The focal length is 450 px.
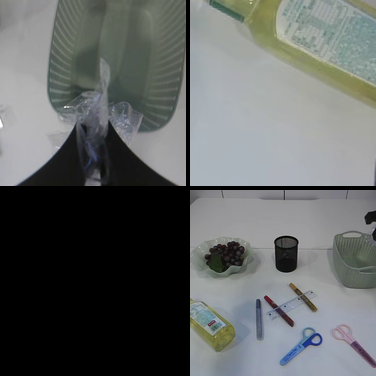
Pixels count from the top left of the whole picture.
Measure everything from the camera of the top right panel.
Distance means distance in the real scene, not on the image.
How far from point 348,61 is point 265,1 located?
0.067 metres

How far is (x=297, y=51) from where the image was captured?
0.295 meters

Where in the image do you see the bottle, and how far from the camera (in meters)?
[331, 43], 0.293 meters

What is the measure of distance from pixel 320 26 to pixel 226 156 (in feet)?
0.426

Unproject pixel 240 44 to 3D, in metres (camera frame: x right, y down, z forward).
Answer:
(-0.033, -0.038, 0.351)

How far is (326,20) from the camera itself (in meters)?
0.291

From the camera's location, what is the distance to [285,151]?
35.6 centimetres

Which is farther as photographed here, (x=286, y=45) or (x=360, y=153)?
(x=360, y=153)

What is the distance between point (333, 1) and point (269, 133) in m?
0.119

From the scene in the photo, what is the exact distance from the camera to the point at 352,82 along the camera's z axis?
300 mm

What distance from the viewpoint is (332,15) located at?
0.292 meters

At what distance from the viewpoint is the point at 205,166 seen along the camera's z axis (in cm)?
35.2

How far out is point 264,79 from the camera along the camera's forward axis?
13.90 inches

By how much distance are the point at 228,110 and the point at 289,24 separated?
0.317ft

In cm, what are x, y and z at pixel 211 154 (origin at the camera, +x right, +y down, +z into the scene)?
(-5.5, 4.7, 35.2)

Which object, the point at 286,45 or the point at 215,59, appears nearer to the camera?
the point at 286,45

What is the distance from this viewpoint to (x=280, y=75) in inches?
13.94

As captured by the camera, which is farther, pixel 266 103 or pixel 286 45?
pixel 266 103
